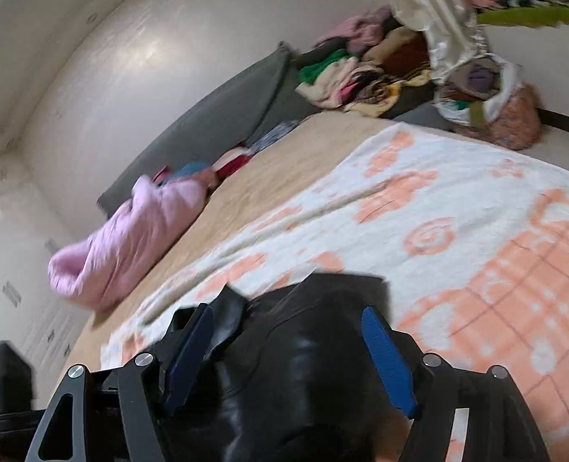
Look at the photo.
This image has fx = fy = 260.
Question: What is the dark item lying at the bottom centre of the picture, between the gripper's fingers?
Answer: A crumpled piece of black fabric

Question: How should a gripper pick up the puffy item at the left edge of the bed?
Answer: Pinch a fold gently and lift slowly

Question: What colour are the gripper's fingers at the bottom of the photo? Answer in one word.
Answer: Black

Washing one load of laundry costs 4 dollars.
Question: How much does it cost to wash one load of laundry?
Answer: Washing one load of laundry costs 4 dollars.

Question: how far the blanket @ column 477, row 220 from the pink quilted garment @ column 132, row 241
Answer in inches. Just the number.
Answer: 43.8

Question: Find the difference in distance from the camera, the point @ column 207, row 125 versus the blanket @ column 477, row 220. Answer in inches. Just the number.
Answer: 61.5

